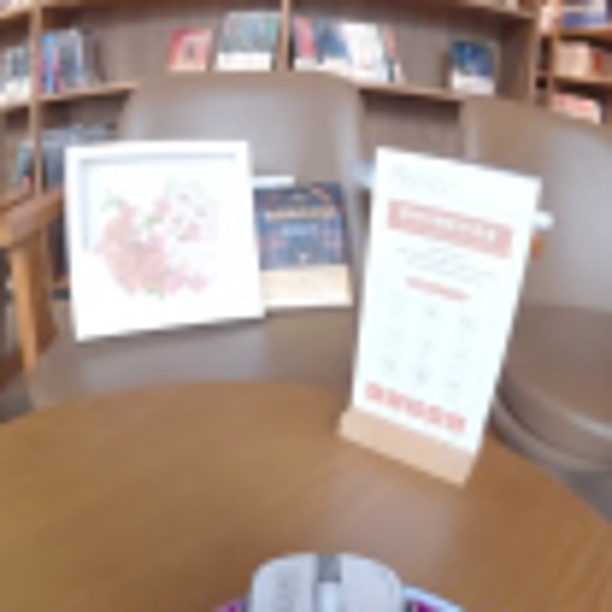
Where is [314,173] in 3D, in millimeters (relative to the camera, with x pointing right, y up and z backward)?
(14, 237, -895)

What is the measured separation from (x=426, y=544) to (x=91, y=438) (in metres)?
0.261

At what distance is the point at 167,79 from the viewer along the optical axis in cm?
89.3

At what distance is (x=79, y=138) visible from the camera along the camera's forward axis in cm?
160.2

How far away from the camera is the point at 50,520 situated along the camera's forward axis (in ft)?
0.944

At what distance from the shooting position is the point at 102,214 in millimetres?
707

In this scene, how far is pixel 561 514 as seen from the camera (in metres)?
0.312

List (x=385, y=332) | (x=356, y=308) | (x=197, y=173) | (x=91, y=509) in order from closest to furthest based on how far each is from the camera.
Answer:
(x=91, y=509), (x=385, y=332), (x=197, y=173), (x=356, y=308)

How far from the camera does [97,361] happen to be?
647 mm

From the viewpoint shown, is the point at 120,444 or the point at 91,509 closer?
the point at 91,509

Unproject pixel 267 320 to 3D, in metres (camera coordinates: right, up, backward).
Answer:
(-0.057, -0.020, -0.773)

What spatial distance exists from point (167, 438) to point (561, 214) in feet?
2.932

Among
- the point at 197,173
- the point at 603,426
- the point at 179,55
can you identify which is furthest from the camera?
the point at 179,55

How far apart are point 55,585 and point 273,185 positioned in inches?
28.56

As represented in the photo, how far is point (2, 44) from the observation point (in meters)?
1.567

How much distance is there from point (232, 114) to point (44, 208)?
381mm

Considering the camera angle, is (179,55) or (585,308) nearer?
(585,308)

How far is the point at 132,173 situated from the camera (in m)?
0.722

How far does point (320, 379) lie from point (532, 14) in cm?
167.9

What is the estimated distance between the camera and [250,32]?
153.6 centimetres

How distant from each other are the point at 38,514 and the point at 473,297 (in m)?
0.318

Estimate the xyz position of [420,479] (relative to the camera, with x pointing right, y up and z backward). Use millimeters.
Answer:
(82, -121, -344)
